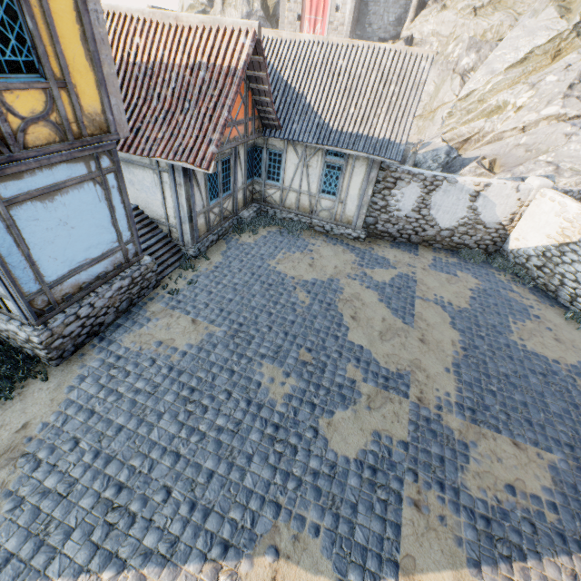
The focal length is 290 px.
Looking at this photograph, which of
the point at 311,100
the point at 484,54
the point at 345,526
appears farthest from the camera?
the point at 484,54

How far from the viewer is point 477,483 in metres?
5.52

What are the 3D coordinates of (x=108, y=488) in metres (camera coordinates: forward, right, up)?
(4.84, -3.03, -3.30)

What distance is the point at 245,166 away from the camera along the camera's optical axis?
1162cm

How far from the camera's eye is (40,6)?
4.57 metres

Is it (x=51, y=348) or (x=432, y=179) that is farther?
(x=432, y=179)

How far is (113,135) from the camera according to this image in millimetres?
6309

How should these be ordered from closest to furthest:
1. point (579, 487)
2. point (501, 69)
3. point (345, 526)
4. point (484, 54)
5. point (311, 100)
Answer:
point (345, 526) < point (579, 487) < point (311, 100) < point (501, 69) < point (484, 54)

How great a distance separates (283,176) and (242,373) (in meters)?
8.57

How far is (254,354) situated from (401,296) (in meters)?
5.44

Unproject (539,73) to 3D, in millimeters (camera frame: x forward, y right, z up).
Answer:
(21453, 18403, 16056)

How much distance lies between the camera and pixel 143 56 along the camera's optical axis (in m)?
8.16

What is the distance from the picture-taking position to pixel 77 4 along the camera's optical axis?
5012 mm

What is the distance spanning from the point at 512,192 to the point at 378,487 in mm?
11488

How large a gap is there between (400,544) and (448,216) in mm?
11153

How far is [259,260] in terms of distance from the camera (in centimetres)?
1051

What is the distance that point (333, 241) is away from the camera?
12.2m

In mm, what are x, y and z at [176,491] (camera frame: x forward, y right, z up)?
(4906, -1924, -3396)

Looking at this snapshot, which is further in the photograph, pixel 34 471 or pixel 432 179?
pixel 432 179

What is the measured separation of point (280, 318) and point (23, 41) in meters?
7.16

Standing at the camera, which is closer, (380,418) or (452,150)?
(380,418)

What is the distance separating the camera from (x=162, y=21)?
8062 millimetres

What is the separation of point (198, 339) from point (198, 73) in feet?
23.3
